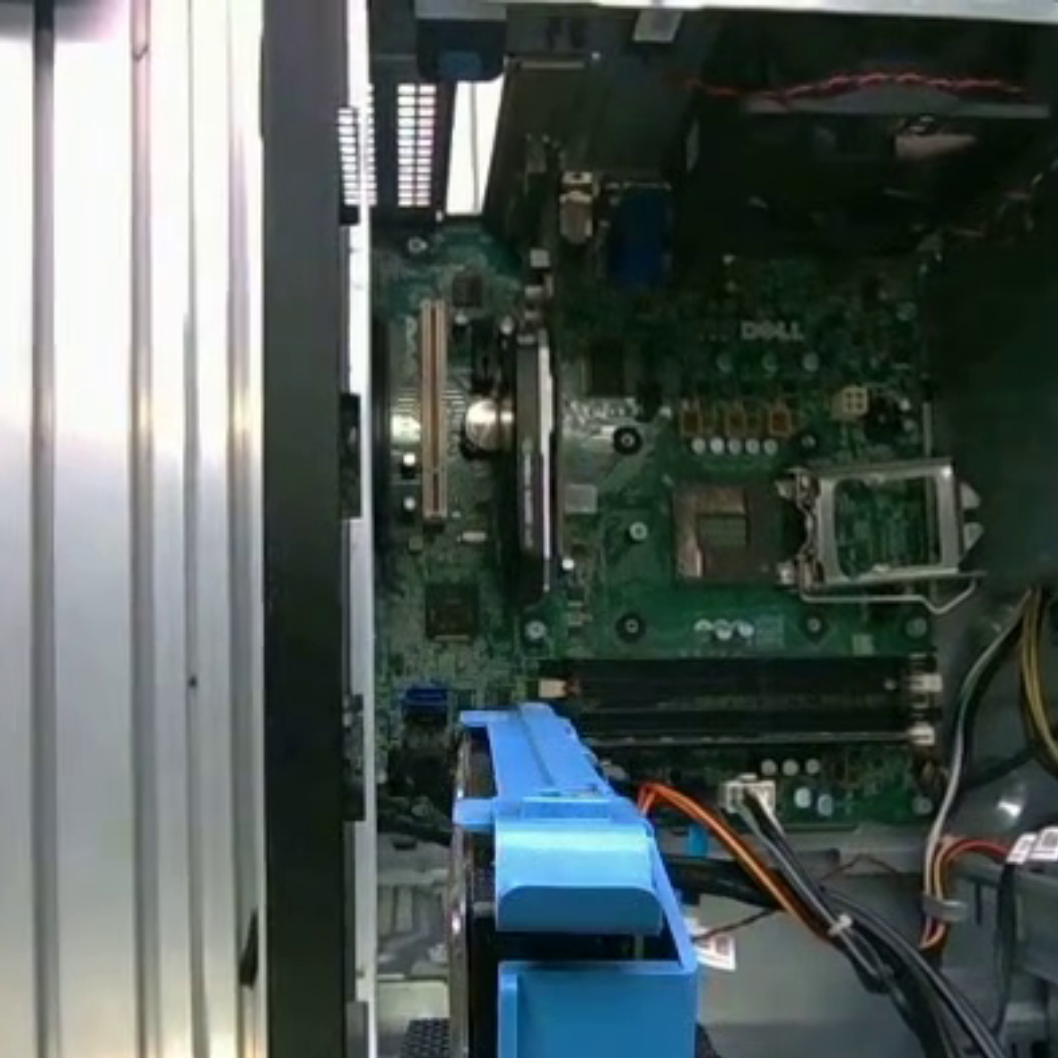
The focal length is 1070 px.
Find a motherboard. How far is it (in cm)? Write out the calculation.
Pixel: (655, 504)
Endpoints: (636, 780), (669, 272)
Size in the image = √((669 − 636)² + (780 − 272)²) = 509 px
True size ≈ 20.6 cm
Depth = focal length × true size ÷ size in the image = 1070 × 20.6 ÷ 509 = 43.3 cm
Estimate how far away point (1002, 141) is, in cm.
31.7
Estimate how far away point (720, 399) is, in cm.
43.3
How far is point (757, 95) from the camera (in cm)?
29.5
